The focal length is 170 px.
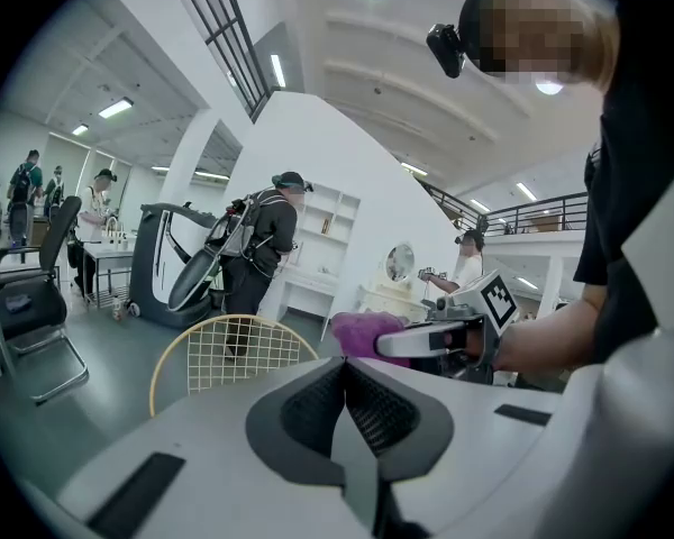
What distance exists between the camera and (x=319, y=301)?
2469 mm

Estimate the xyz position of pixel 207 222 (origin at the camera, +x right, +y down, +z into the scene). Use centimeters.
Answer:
(-118.6, -42.9, 131.6)

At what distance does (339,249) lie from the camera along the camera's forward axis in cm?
233.4

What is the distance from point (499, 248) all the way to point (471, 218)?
132.7 cm

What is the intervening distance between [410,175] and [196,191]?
5.516 m

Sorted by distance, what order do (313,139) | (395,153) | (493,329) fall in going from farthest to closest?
1. (395,153)
2. (313,139)
3. (493,329)

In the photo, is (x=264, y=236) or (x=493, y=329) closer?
(x=493, y=329)

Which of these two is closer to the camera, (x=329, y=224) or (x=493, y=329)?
(x=493, y=329)

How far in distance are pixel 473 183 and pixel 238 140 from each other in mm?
6676

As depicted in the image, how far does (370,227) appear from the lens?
91.15 inches

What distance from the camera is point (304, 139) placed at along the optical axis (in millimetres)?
2203

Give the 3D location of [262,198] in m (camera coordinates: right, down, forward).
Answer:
(-0.529, -0.505, 1.100)

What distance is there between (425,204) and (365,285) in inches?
61.90

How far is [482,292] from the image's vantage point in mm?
162

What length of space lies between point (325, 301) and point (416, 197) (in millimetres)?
2116

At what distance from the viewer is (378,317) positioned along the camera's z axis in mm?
202

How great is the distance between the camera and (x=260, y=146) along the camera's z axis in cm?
219.9

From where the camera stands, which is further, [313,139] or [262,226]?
[313,139]

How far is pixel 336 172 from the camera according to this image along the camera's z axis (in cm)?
223.8

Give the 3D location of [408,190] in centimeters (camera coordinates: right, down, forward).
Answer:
(108.0, -121.4, 233.3)

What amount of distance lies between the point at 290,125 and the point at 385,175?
1.728 meters

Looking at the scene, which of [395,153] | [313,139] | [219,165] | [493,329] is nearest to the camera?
[493,329]

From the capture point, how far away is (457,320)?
0.583 ft
